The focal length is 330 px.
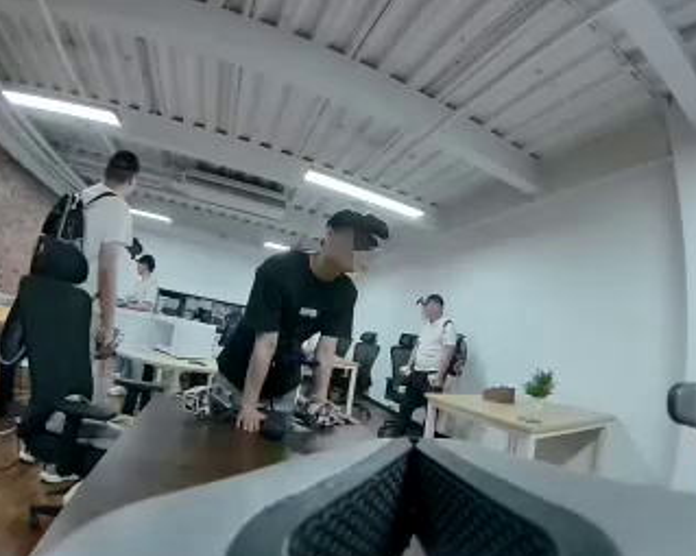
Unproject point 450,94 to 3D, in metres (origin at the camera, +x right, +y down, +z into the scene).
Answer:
(0.730, -1.384, 2.188)

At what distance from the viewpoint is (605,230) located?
2004 millimetres

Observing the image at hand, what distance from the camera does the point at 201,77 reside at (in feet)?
8.261

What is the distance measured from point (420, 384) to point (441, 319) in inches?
26.21

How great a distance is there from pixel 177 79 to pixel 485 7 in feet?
8.348

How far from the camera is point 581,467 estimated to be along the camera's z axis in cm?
179.2

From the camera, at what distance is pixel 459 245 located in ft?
11.900

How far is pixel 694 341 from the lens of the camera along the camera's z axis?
3.894 feet

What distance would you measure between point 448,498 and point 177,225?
5767 mm

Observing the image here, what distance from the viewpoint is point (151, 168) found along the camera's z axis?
413.0 cm

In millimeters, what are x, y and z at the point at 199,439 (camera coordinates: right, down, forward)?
(-415, 436, 838)

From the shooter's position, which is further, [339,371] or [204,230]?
[204,230]

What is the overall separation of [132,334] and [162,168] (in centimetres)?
289.3

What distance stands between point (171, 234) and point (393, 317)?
368.7 cm

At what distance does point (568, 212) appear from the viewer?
234.5 cm

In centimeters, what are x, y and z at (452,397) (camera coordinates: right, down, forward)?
(74.3, 88.5, 223.9)

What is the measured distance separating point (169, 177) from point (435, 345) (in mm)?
3957

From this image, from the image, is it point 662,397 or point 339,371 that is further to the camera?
point 339,371

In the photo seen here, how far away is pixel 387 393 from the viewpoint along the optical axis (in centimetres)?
358.9

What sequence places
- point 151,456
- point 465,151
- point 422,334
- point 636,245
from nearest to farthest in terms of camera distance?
point 151,456, point 636,245, point 465,151, point 422,334

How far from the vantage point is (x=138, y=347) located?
2.135 meters

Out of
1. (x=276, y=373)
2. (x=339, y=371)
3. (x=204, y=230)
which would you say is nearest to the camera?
(x=276, y=373)

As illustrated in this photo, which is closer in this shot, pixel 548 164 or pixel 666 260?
pixel 666 260
